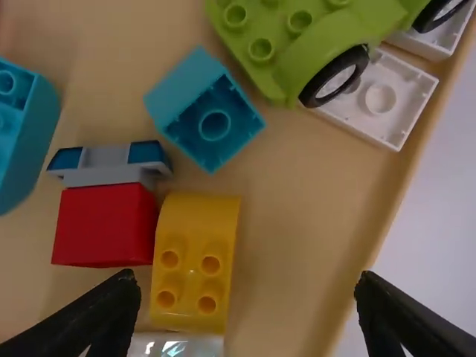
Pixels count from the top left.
**Find the true width of the yellow block. (Unit: centimeters) Round it.**
3 cm.

**What size is the yellow block along its longest edge in centimeters? Round it.**
6 cm.

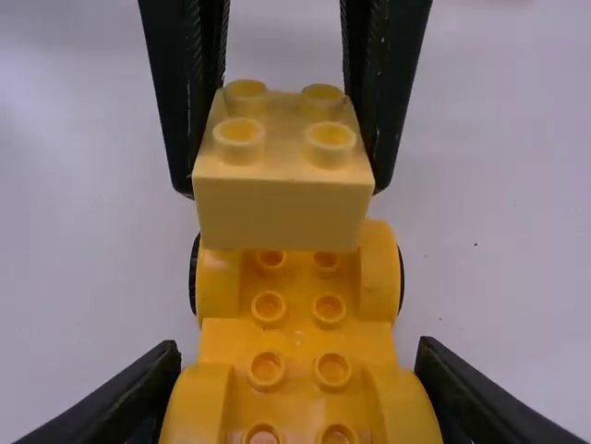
**Find the true width of the pale yellow block. (Unit: centimeters) Round it.**
3 cm.

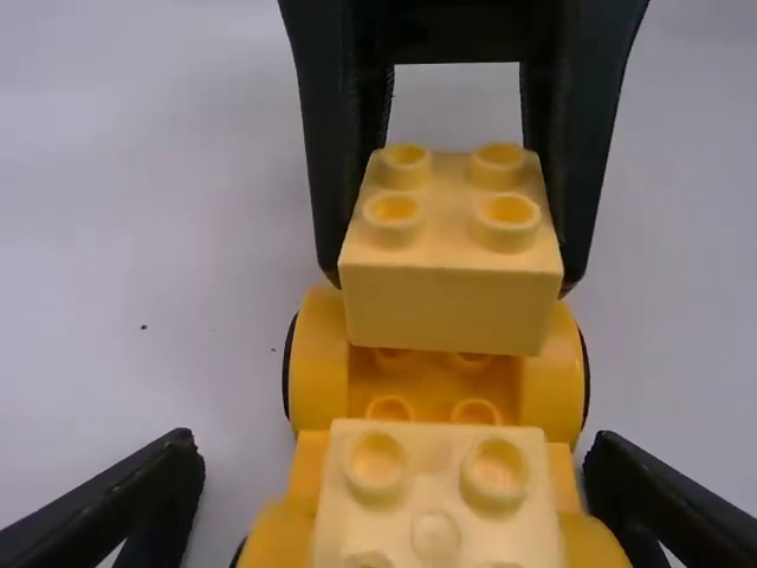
**Find the true width of the pale block at x=451, y=314. (Unit: centimeters) Round it.**
3 cm.

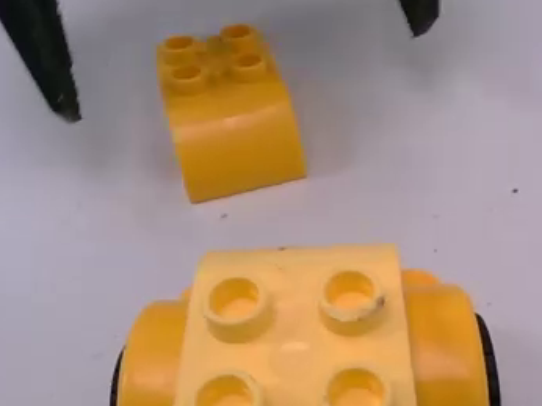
**Find the true width of the curved block. (Unit: centimeters) Round it.**
3 cm.

